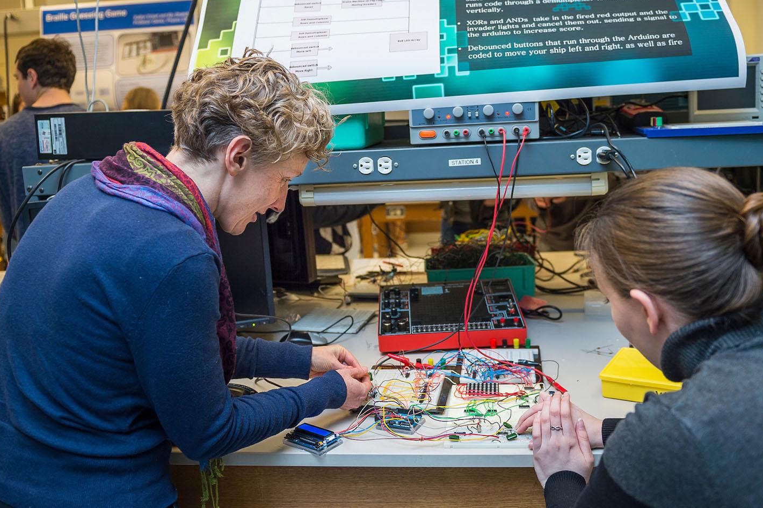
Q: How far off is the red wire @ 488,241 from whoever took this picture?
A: It's roughly 209.8 centimetres from the lens.
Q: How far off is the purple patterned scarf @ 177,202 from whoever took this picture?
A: It's roughly 151.1 centimetres from the lens.
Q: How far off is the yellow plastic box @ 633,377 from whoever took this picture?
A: It's roughly 180.9 centimetres from the lens.
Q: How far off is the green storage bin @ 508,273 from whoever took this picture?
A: It's roughly 244.0 centimetres from the lens.
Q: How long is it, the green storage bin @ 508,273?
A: 31.0 centimetres or so.
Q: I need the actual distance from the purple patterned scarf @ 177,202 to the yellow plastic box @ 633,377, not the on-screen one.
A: Best guess: 98.7 centimetres.
